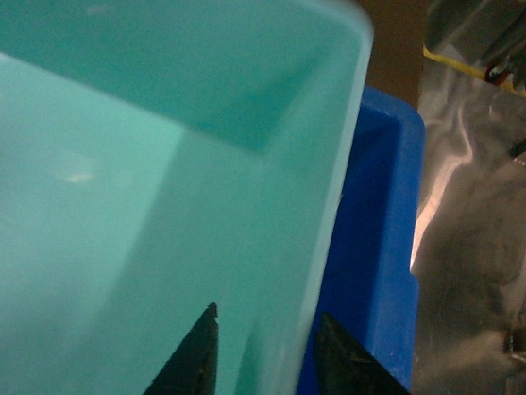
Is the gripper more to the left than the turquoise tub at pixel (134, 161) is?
no
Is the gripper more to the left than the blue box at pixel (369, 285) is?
yes
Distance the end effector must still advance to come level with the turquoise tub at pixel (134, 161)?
0.114 metres more.
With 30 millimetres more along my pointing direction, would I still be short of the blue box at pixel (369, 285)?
yes
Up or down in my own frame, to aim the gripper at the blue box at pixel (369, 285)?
Move down.
